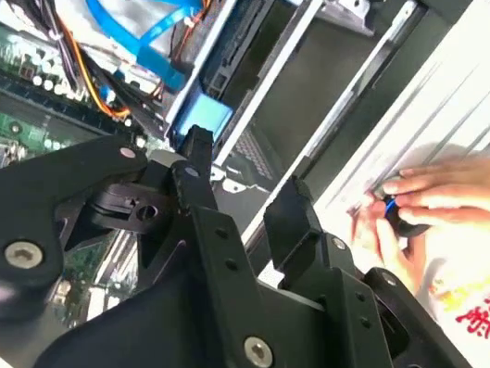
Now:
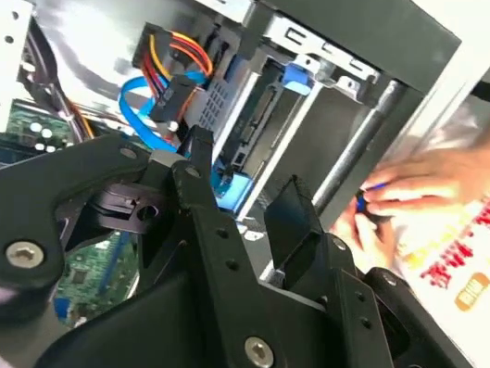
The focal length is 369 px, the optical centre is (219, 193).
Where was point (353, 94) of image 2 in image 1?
[360, 18]
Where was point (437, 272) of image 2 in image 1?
[478, 319]
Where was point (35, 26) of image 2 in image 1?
out of view
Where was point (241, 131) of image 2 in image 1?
[222, 48]
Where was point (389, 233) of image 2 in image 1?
[421, 251]
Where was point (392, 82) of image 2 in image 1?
[409, 3]
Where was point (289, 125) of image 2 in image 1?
[281, 48]
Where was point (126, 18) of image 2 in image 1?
out of view
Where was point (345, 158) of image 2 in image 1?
[347, 99]
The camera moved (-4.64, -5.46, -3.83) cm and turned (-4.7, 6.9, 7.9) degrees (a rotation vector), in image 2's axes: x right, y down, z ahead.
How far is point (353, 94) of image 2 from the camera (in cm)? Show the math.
Match in image 1: (360, 18)
Lens distortion: small
Without the rotation = (360, 18) rotated by (4.7, -6.9, -7.9) degrees = (289, -29)
Shift in y = -29 − 94 = -123 px
Pixels from centre = -29 − 193 = -222 px
Depth = (focal length × move down − pixels from centre × move ahead) ÷ shift = (369 × (-5.46) − (-222) × (-3.83)) ÷ (-123) = (-2014.74 − 850.26) ÷ (-123) = -2865 ÷ (-123) = 23.3 cm
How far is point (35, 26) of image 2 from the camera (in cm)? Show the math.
Match in image 1: out of view, so can't triangulate
Depth ≈ 18.3 cm
